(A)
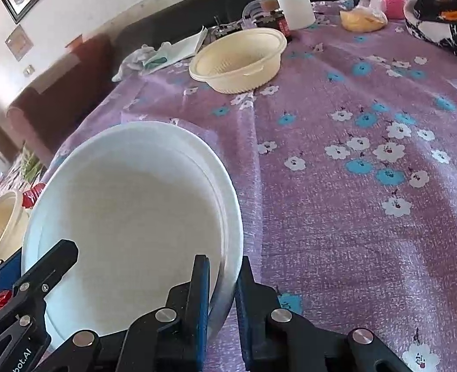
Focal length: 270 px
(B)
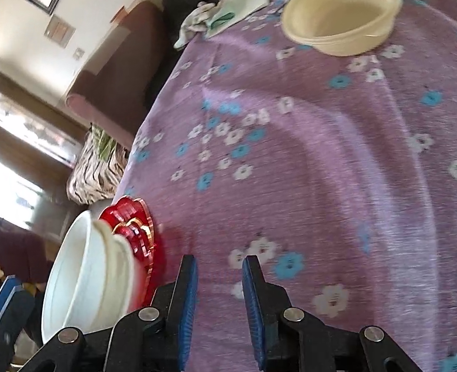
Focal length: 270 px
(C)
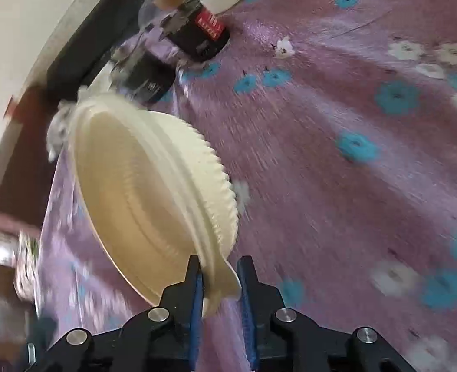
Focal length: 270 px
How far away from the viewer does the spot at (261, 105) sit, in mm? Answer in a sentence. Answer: The distance from the camera to the spot at (261, 105) comes out to 199 mm.
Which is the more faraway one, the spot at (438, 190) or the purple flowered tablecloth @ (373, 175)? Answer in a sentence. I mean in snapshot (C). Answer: Ranking the spot at (438, 190) and the purple flowered tablecloth @ (373, 175) by depth, the farther comes out as the purple flowered tablecloth @ (373, 175).
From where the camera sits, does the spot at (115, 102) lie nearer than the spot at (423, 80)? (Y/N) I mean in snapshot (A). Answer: N
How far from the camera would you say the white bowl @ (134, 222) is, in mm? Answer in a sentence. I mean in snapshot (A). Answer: The camera is separated from the white bowl @ (134, 222) by 173 mm.
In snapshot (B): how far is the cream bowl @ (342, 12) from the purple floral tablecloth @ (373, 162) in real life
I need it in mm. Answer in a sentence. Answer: The straight-line distance between the purple floral tablecloth @ (373, 162) and the cream bowl @ (342, 12) is 227 mm.
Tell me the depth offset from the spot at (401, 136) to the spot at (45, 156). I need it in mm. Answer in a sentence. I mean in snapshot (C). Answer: Relative to the camera, the spot at (45, 156) is deeper than the spot at (401, 136) by 1178 mm.
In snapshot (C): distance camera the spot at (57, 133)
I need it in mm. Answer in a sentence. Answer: The spot at (57, 133) lies at roughly 511 mm from the camera.
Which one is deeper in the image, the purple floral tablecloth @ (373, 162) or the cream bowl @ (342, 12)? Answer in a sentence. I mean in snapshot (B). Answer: Seen from the camera, of the cream bowl @ (342, 12) and the purple floral tablecloth @ (373, 162) the further one is the cream bowl.
